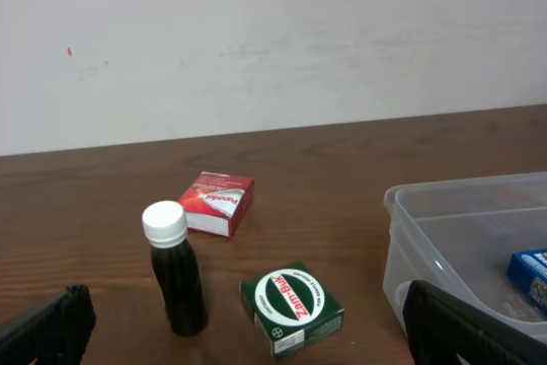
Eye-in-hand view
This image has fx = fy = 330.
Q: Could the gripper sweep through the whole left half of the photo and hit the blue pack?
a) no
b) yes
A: a
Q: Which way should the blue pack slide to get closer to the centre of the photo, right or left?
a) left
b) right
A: a
